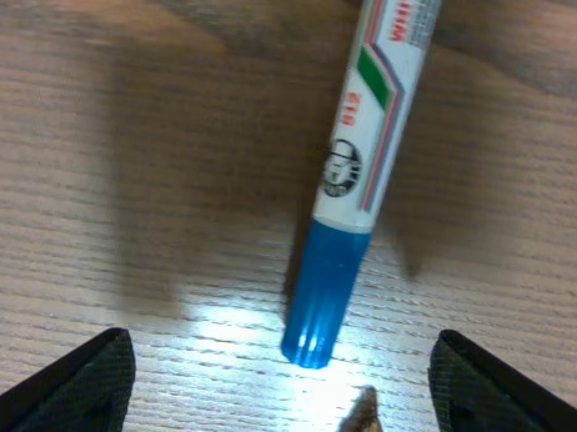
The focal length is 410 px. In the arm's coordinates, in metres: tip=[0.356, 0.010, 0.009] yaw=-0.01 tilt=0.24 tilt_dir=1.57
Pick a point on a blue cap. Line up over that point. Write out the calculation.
Blue cap: at (335, 249)
Spot straight below the gripper: (275, 327)
Gap right in the picture ≈ 0.014 m
Gap up in the picture ≈ 0.024 m
Picture right, in the arm's axes = (cos(yaw), sin(yaw)) = (cos(-0.01), sin(-0.01)) = (1.000, -0.010)
Picture up, in the arm's axes = (-sin(yaw), cos(yaw)) = (0.010, 1.000)
Move = gap right · picture right + gap up · picture up = 0.014 · (1.000, -0.010) + 0.024 · (0.010, 1.000) = (0.014, 0.024) m
Goal = tip + move = (0.356, 0.010) + (0.014, 0.024) = (0.370, 0.034) m
Distance to move = √(0.014² + 0.024²) = 0.028 m
Lined up already (within 0.02 m)? 0.028 ≥ 0.02, so no
